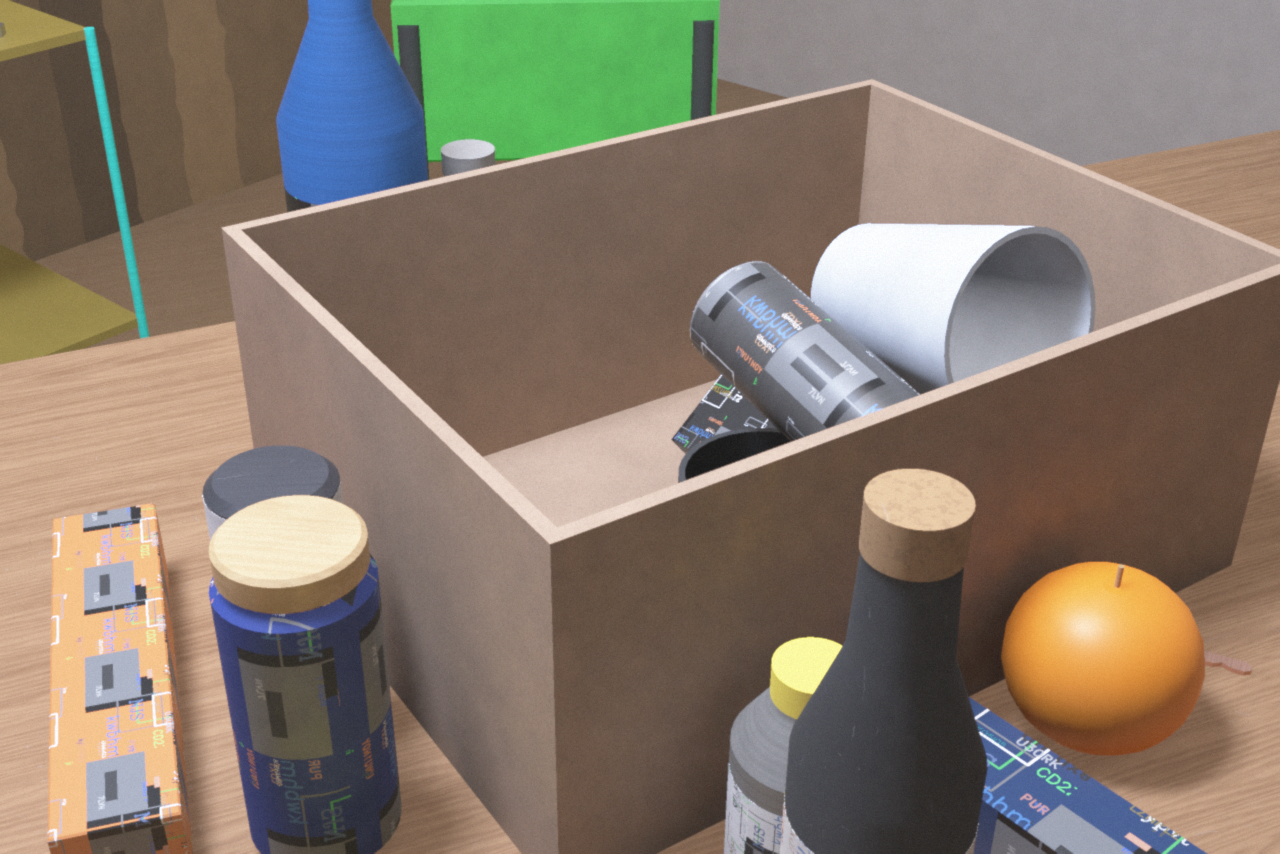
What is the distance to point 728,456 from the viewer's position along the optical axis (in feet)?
2.336

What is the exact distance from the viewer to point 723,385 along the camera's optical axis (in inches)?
32.35

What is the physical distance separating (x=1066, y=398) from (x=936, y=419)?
76 mm

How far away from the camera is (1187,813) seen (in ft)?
2.071

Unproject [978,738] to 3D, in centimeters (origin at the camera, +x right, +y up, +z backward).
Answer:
(10.1, -9.3, -45.3)

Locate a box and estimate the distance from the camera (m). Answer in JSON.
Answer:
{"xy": [114, 691], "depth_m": 0.629}

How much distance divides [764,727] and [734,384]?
0.654 ft

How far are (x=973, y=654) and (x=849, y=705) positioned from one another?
25.6 cm

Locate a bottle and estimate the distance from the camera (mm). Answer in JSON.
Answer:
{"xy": [894, 691], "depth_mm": 430}

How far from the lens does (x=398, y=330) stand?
30.91 inches

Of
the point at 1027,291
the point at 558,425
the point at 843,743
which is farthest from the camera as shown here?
the point at 558,425

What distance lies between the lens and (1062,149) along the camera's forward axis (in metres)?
3.690

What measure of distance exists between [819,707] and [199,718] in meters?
0.338

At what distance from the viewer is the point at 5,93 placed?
305.7 cm

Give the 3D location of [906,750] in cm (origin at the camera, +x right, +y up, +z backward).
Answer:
(7.6, -9.2, -43.4)

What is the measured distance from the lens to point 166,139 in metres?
3.385

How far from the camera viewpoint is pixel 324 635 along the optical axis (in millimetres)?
536

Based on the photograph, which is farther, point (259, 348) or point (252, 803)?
point (259, 348)

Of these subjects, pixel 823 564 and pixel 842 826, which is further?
pixel 823 564
